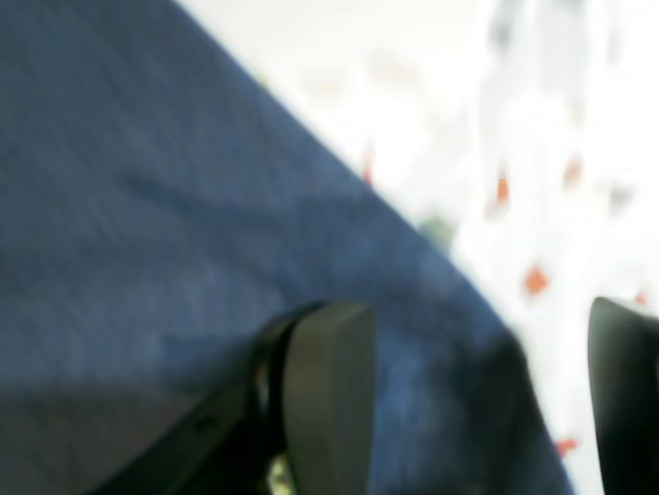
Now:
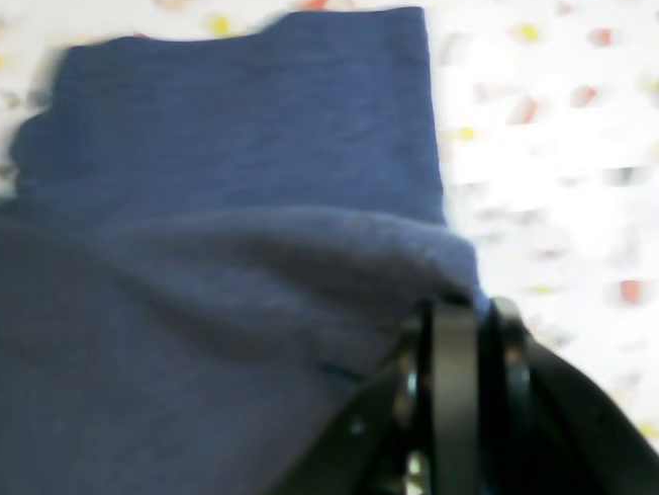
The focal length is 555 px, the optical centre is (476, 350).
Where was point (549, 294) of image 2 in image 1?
[610, 128]
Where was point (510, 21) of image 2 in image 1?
out of view
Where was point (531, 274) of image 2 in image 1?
[581, 99]
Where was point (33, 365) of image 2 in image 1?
out of view
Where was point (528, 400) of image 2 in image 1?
on the gripper
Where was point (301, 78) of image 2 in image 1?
out of view
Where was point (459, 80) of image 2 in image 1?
out of view
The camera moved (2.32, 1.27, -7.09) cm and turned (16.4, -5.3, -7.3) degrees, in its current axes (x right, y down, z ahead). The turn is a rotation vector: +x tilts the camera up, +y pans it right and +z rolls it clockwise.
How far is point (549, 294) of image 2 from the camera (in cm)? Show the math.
Match in image 1: (610, 128)
Lens distortion: small
With the camera's turn undone = (610, 128) rotated by (-16.4, 5.3, 7.3) degrees = (672, 314)
Parallax in x = 672 - 549 = 123 px
Pixels from centre = 672 - 476 = 196 px
Depth = (focal length * move right - pixels from centre * move ahead) / parallax = (555 * 2.32 - 196 * (-7.09)) / 123 = (1287.6 - (-1389.64)) / 123 = 2677.24 / 123 = 21.8 cm
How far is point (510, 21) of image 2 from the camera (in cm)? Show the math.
Match in image 1: out of view, so can't triangulate
Depth: about 22.9 cm
